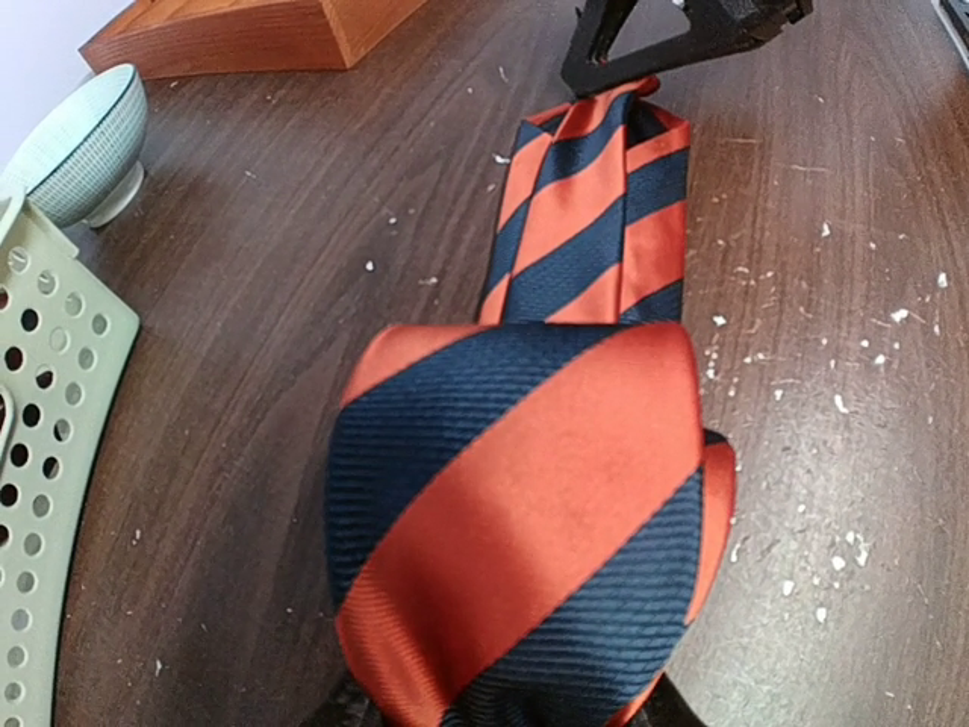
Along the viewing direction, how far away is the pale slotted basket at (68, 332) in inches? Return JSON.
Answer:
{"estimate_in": 5.5}
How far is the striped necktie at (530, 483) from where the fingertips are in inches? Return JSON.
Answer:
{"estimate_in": 1.8}
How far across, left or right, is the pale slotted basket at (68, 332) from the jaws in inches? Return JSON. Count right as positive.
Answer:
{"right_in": -6.3}
